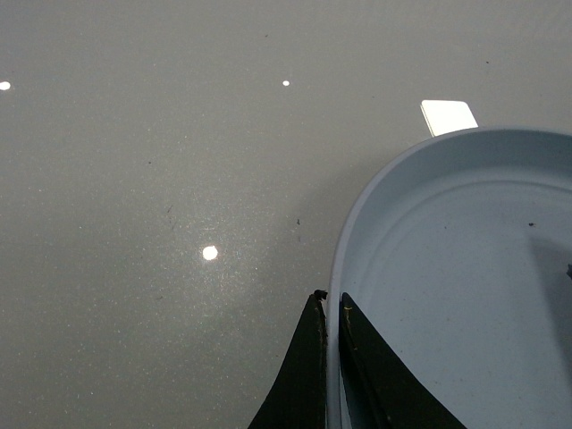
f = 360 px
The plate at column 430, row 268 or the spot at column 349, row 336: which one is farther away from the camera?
The plate at column 430, row 268
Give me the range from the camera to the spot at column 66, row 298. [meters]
0.122 m
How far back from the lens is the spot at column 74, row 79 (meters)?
0.179 m
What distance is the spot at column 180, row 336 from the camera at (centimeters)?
11.8 cm
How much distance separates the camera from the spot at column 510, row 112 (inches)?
7.7 in
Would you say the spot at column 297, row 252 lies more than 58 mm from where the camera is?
Yes
